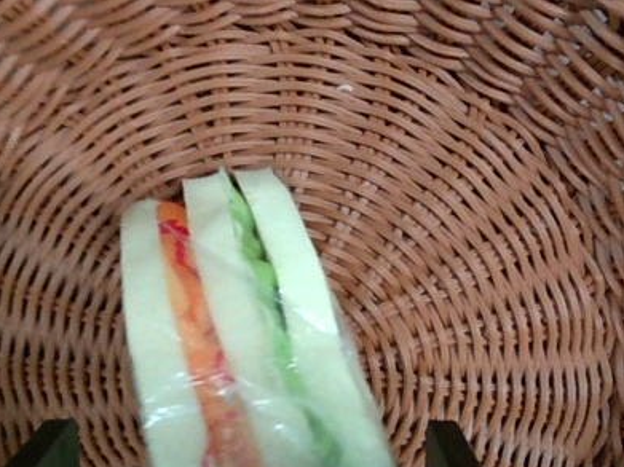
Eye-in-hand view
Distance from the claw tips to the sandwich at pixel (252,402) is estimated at 0.03 m.
